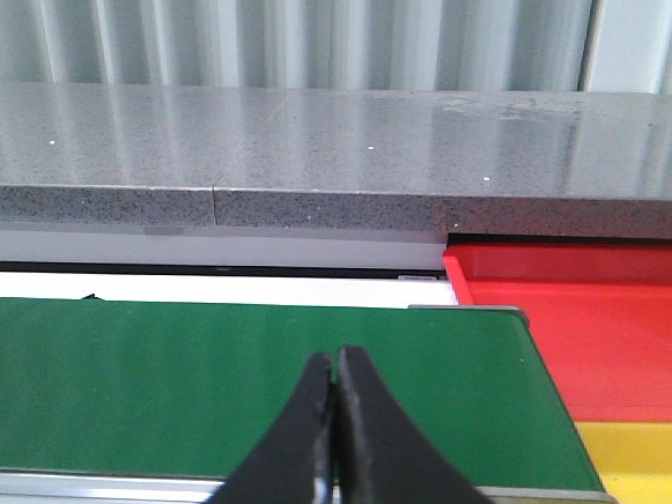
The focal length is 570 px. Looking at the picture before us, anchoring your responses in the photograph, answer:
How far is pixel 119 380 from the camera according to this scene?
31.2 cm

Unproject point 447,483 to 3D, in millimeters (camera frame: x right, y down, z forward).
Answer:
(13, 28, 70)

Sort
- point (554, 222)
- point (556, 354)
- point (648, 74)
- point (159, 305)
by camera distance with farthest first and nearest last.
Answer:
point (648, 74), point (554, 222), point (556, 354), point (159, 305)

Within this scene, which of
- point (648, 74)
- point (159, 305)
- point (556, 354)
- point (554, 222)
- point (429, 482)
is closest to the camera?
point (429, 482)

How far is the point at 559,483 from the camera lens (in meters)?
0.249

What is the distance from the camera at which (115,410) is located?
0.954 ft

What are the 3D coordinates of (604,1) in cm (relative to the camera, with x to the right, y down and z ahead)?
(43.7, -40.9, 93.1)

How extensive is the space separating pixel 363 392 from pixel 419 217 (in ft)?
1.462

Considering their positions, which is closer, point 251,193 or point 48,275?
point 251,193

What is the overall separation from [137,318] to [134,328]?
12 millimetres

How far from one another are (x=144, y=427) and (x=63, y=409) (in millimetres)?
46

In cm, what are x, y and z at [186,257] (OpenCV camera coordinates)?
(-15.3, 0.5, 58.2)

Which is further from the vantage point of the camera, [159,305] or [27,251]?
[27,251]

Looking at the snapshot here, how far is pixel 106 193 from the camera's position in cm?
53.6

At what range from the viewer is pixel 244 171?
57.6 centimetres

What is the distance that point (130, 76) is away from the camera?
0.998 m

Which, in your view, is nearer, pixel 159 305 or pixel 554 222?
pixel 159 305

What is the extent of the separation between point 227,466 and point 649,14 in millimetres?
1003

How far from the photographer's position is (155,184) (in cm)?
53.9

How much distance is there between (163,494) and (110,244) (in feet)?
1.231

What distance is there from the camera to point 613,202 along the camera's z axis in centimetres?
51.2

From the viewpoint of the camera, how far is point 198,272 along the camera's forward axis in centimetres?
58.5

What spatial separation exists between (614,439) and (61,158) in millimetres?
570
